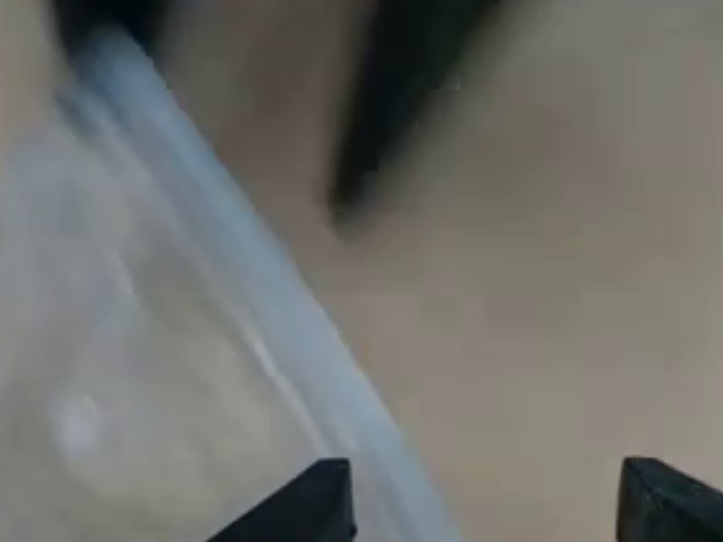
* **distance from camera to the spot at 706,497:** 0.088 m.
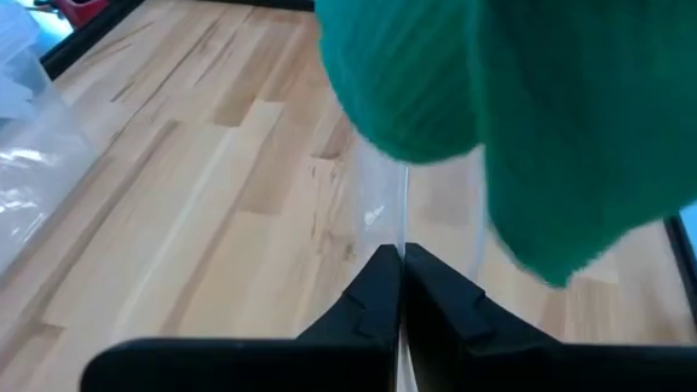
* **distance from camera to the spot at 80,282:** 0.346 m.
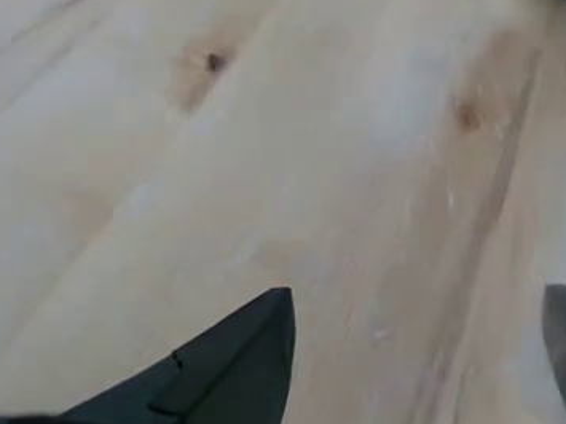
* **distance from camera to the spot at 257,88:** 0.195 m.
